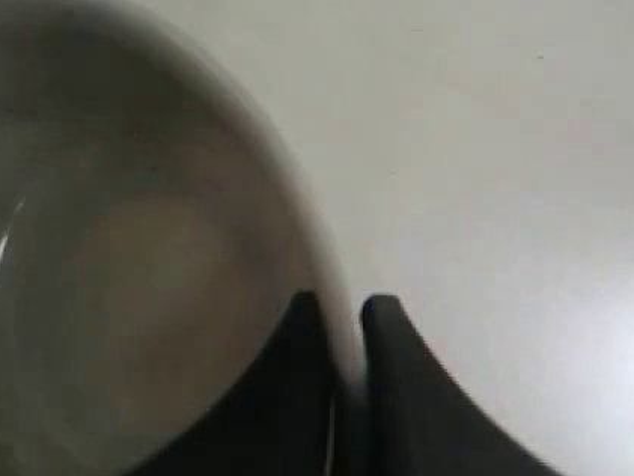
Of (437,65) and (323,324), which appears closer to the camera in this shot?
(323,324)

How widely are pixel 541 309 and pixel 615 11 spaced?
159 mm

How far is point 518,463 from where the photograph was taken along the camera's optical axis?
0.073m

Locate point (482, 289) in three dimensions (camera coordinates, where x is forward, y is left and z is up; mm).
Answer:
(348, -77, -24)

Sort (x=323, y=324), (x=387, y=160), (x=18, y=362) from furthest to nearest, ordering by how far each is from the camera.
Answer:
(x=387, y=160) → (x=18, y=362) → (x=323, y=324)

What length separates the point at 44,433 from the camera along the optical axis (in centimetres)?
17.0

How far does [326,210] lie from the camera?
29.6 cm

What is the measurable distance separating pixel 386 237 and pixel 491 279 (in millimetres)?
67

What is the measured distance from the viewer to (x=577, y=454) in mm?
397

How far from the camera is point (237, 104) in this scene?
0.843ft

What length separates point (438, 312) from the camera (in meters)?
0.335

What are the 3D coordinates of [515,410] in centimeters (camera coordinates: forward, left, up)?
(36.9, -9.6, -8.2)

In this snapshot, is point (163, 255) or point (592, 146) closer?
point (163, 255)

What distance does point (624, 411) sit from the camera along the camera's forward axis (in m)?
0.416

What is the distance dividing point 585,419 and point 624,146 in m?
0.144

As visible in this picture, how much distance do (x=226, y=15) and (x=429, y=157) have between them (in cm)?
11.1

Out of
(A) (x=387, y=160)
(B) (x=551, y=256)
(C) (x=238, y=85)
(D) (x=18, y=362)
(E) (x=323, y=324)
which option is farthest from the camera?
(B) (x=551, y=256)

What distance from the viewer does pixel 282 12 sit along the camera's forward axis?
27.5cm

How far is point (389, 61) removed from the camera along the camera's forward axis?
30.4cm

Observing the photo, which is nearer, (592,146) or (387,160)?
(387,160)

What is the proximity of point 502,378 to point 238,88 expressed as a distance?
19.3 centimetres

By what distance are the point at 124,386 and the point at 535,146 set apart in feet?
0.820

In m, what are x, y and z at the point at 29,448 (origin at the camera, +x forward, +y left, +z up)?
(0.169, 0.062, -0.045)
